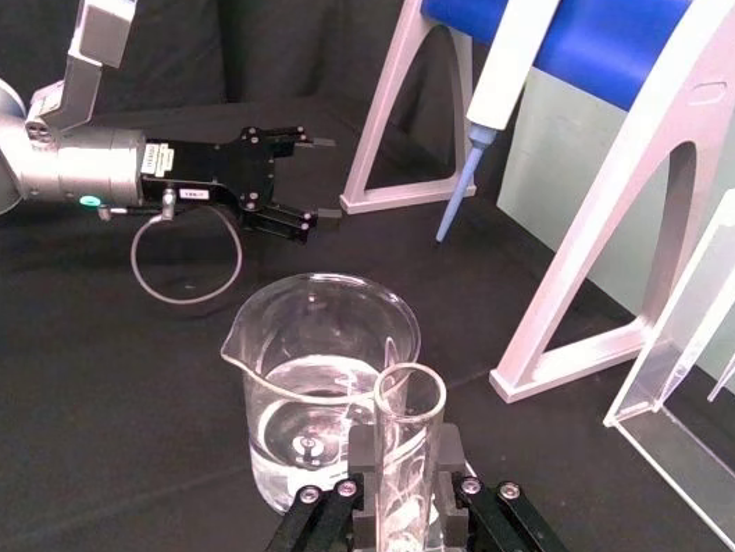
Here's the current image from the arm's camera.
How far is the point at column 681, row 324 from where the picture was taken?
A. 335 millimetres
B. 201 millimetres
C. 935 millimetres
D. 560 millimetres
A

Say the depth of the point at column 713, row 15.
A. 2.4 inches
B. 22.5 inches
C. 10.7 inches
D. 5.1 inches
C

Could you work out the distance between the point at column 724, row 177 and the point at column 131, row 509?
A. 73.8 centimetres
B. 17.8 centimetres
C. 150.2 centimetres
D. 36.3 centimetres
A

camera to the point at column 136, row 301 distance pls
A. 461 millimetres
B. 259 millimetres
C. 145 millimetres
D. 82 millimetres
A

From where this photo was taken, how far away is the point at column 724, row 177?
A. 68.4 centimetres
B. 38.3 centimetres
A

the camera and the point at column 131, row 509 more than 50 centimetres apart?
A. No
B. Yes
A

